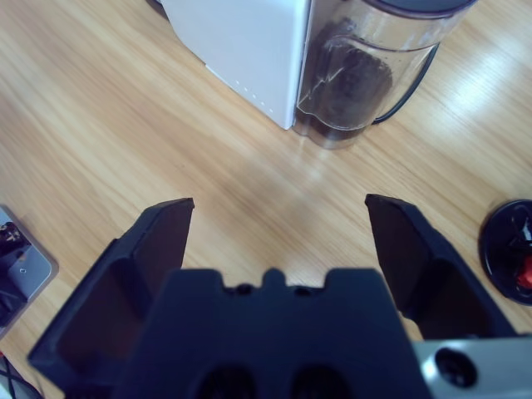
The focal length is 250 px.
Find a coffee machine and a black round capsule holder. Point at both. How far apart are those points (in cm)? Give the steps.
Coffee machine: at (241, 41), depth ~ 19.5 cm
Black round capsule holder: at (508, 250), depth ~ 25.0 cm
Difference in the image plane ~ 32.0 cm
Depth difference = 25.0 - 19.5 = 5.5 cm
Straight-line distance = sqrt(difference in the image plane**2 + depth difference**2) = sqrt(32.0**2 + 5.5**2) = 32.5 cm
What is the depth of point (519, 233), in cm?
25.1
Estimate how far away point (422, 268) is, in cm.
7.6
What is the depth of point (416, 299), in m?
0.082
